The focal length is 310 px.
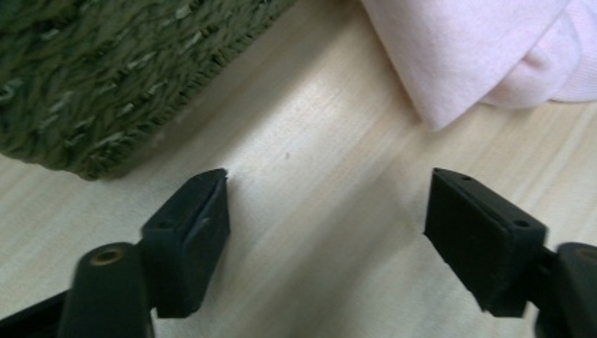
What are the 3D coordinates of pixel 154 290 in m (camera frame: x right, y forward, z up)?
(-0.030, 0.063, -0.025)

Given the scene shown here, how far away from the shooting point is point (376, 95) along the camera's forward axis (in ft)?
0.392

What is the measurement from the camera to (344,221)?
11.0 cm

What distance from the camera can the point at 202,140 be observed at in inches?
4.36

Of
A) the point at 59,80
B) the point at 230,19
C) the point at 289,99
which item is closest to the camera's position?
the point at 59,80

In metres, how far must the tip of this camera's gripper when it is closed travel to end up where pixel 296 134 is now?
0.023

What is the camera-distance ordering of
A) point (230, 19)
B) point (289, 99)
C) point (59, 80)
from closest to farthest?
point (59, 80)
point (230, 19)
point (289, 99)

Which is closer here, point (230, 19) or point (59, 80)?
point (59, 80)

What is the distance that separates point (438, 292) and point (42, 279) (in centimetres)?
13.4

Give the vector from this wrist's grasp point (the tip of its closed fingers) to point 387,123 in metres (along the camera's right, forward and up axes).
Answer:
(0.025, 0.004, 0.025)

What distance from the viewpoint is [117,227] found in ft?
0.339

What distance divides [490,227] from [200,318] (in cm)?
9.0

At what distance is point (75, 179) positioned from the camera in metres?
0.105

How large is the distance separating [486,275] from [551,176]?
78mm

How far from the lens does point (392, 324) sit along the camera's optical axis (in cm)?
10.5

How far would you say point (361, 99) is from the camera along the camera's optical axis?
0.119m

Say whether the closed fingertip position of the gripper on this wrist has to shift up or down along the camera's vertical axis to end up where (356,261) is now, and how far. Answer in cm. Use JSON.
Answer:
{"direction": "down", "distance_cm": 2.5}

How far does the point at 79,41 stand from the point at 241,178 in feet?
0.199

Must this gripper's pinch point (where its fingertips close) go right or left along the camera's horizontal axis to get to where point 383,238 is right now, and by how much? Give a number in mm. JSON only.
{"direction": "right", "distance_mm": 21}

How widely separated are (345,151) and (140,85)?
7.1cm

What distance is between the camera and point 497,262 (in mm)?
65

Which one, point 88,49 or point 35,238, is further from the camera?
point 35,238

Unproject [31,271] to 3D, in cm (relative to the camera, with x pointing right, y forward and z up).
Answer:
(-8.7, 9.9, -3.3)

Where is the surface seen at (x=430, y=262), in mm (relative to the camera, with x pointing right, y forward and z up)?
(47, 109, -34)

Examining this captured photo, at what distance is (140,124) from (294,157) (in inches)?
2.07

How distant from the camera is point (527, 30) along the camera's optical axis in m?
0.092

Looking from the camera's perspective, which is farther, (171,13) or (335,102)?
(335,102)
